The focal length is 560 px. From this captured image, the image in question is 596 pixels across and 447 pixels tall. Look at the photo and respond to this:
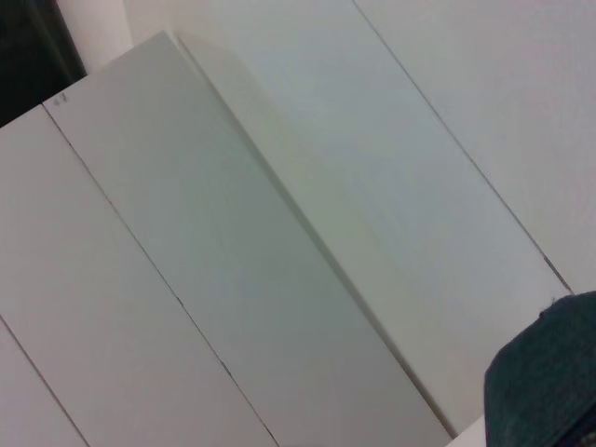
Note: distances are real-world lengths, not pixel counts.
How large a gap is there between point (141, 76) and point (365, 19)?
0.953m

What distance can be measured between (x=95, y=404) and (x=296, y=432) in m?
0.474

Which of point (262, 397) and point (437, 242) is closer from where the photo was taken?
point (437, 242)

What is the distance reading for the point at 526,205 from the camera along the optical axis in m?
0.599

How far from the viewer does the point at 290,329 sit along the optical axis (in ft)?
4.475

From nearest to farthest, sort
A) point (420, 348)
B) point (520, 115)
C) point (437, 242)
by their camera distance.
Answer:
1. point (520, 115)
2. point (437, 242)
3. point (420, 348)

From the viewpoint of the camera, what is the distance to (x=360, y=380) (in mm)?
1353

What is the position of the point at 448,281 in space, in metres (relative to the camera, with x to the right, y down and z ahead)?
(0.218, 0.085, 0.854)

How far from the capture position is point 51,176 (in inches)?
54.88

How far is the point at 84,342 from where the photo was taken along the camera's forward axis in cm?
134.4

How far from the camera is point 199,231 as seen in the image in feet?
4.570

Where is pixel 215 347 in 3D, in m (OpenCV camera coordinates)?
(-0.213, 0.293, 1.355)

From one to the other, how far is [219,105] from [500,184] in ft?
3.159

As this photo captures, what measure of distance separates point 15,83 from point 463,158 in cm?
326.6

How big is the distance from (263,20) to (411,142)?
30.6 centimetres

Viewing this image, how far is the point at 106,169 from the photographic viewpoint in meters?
1.406

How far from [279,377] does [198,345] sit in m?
0.208

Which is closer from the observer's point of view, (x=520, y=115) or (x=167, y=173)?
(x=520, y=115)

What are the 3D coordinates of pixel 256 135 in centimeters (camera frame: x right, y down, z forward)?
(-11.5, -21.8, 136.1)

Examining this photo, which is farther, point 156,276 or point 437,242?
point 156,276

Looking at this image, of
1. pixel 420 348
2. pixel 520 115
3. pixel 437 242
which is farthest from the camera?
pixel 420 348

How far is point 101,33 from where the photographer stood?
220.0 cm

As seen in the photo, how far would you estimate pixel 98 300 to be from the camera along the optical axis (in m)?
1.360
